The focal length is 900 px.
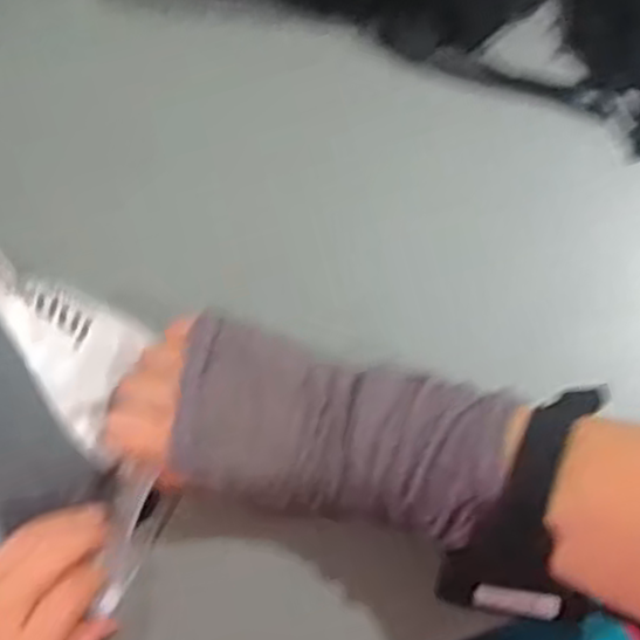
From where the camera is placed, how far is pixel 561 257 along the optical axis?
1.926ft

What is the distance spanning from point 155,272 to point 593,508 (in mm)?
296

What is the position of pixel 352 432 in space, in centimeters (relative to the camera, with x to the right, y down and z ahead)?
(1.5, 5.4, 43.5)

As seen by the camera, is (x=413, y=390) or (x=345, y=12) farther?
(x=345, y=12)

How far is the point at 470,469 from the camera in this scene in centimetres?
40.6

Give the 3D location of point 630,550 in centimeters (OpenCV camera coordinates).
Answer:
(12.9, 9.7, 38.7)

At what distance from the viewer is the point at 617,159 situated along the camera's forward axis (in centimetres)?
57.6

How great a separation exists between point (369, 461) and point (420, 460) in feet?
0.084

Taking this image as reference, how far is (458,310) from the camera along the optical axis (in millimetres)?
588

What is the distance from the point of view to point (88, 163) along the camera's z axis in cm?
57.8

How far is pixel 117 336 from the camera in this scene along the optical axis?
1.625 ft

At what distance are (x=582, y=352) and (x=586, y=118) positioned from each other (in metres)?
0.147

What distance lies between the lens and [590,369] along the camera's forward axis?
1.954 feet

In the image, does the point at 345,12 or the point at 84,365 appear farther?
the point at 345,12

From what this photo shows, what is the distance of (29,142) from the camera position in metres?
0.576

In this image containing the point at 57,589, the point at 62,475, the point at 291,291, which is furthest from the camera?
the point at 291,291

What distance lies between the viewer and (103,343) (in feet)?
1.594

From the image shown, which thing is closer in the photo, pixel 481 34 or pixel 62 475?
pixel 62 475

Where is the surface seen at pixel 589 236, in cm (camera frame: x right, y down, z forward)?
(16.9, -5.2, 58.6)

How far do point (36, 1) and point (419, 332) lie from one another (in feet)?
1.108

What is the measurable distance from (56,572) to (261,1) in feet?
1.245

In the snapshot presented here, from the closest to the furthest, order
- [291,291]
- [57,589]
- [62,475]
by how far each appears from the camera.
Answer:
[57,589] < [62,475] < [291,291]
